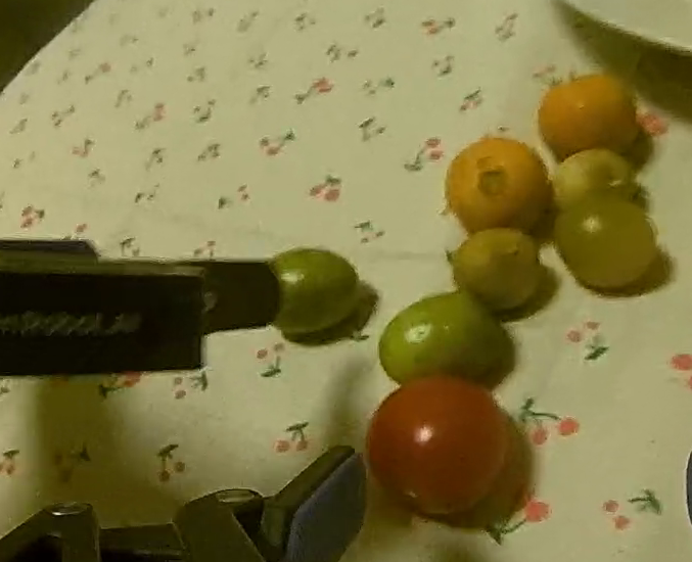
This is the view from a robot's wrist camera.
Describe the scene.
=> Several small round fruits or vegetables in different colours are grouped on a patterned cloth. Dark gripper parts reach in from the left and bottom, with one piece of produce right at the tip of a finger. The edge of a pale, curved object shows in the top right corner.
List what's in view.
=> Round produce, cherry-print cloth, dark gripper parts, pale curved object
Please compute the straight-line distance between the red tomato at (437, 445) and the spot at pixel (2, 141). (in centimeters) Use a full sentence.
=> The segment joining the red tomato at (437, 445) and the spot at pixel (2, 141) has a length of 33.9 centimeters.
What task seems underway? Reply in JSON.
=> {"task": "picking up or sorting small round produce with a gripper"}
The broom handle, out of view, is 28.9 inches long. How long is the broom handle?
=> 28.9 inches
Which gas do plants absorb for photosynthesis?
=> Carbon dioxide
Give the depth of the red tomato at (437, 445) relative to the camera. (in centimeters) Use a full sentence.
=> From where the picture was taken, the red tomato at (437, 445) is about 18.6 centimeters away.
